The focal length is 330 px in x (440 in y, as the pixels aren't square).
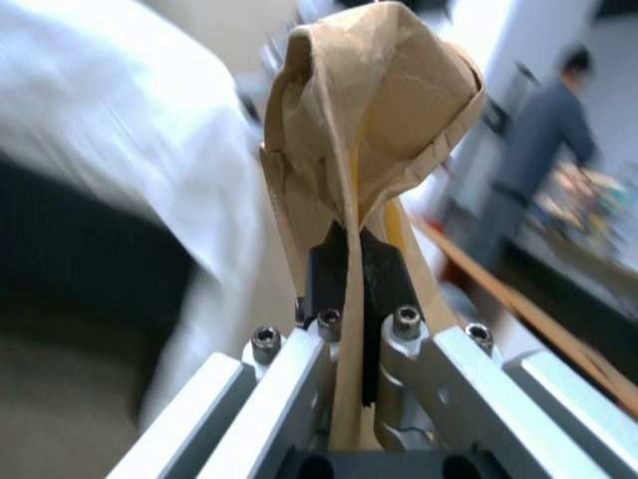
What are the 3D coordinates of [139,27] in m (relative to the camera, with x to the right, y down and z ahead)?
(-0.279, -0.241, 0.502)

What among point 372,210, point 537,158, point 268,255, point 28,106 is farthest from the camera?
point 537,158

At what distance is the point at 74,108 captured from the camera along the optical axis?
44.9 centimetres

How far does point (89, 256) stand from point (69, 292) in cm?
5.9

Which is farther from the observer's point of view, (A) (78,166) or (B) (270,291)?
(B) (270,291)

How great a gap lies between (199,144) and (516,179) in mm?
2338

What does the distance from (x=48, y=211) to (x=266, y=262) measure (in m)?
0.338

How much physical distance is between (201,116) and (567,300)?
171.7 centimetres

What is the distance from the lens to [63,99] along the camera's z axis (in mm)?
444

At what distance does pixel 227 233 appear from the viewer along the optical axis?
1.759 ft

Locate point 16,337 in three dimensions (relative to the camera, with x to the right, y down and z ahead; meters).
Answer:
(-0.631, 0.162, 0.673)

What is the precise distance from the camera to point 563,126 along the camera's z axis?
205.9 centimetres

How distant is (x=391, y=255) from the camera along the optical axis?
11.6 centimetres

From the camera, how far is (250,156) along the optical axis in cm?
55.7

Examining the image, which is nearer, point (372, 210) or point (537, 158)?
point (372, 210)

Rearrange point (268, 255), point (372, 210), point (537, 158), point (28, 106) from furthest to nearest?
1. point (537, 158)
2. point (268, 255)
3. point (28, 106)
4. point (372, 210)

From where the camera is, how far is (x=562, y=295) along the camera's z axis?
1531 mm

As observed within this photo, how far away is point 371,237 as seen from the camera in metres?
0.126

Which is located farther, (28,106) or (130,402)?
(130,402)

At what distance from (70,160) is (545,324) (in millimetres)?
1652

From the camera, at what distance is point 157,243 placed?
53.2 centimetres

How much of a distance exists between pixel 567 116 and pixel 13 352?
2.682m

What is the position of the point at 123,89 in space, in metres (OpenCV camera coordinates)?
(-0.284, -0.158, 0.469)
